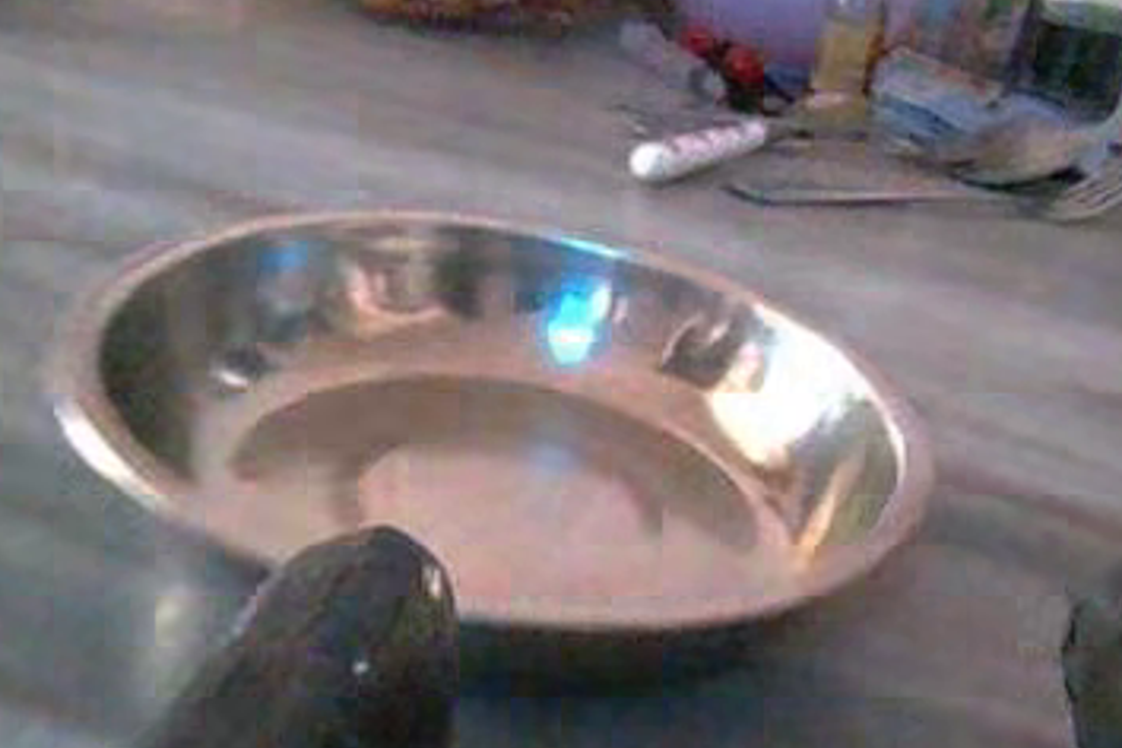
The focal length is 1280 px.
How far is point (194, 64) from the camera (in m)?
0.42
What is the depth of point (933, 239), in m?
0.42
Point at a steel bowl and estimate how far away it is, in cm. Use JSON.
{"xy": [492, 432], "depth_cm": 23.9}
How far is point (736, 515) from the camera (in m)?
0.23
